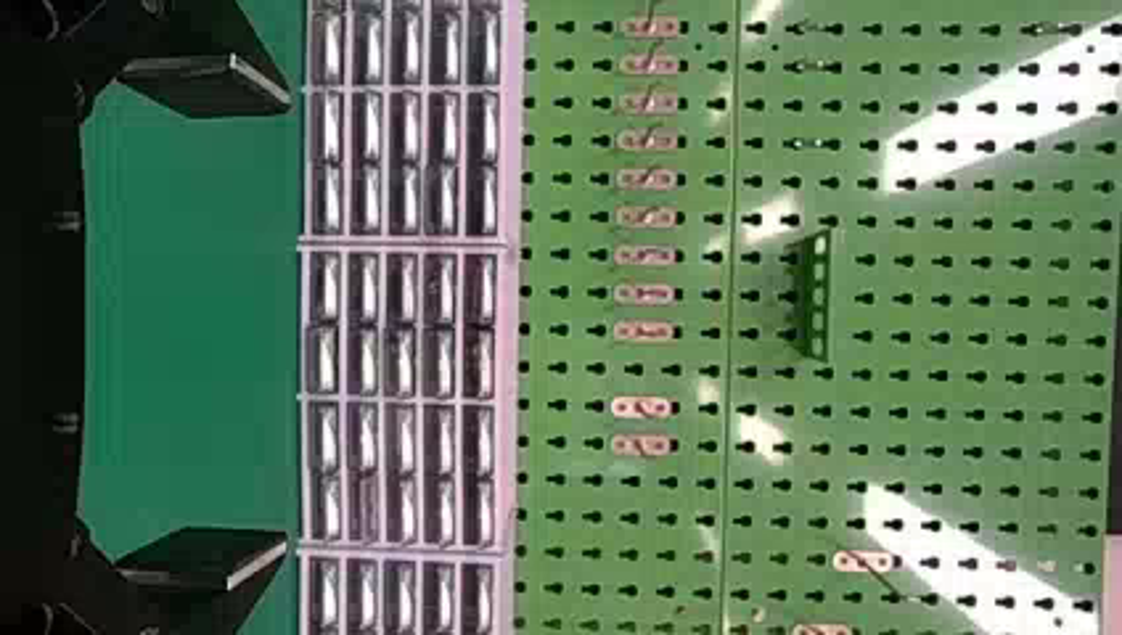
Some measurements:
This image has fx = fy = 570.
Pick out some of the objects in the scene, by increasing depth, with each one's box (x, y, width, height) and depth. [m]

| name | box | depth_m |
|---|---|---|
| silver metal part | [355, 11, 29, 74] | 0.599 |
| silver metal part | [474, 93, 26, 71] | 0.601 |
| silver metal part | [312, 93, 32, 71] | 0.605 |
| white storage rack | [299, 0, 222, 635] | 0.606 |
| silver metal part | [352, 93, 32, 71] | 0.606 |
| silver metal part | [426, 254, 32, 71] | 0.607 |
| silver metal part | [437, 479, 18, 66] | 0.608 |
| silver metal part | [357, 328, 21, 69] | 0.609 |
| silver metal part | [347, 561, 31, 74] | 0.609 |
| silver metal part | [312, 558, 29, 72] | 0.609 |
| silver metal part | [310, 325, 29, 69] | 0.609 |
| silver metal part | [312, 164, 29, 69] | 0.610 |
| silver metal part | [352, 164, 32, 71] | 0.610 |
| silver metal part | [479, 482, 16, 63] | 0.610 |
| silver metal part | [349, 254, 32, 71] | 0.610 |
| silver metal part | [476, 407, 19, 69] | 0.610 |
| silver metal part | [312, 254, 29, 66] | 0.611 |
| silver metal part | [349, 405, 29, 69] | 0.612 |
| silver metal part | [315, 405, 26, 69] | 0.613 |
| green perforated board | [516, 0, 606, 635] | 0.701 |

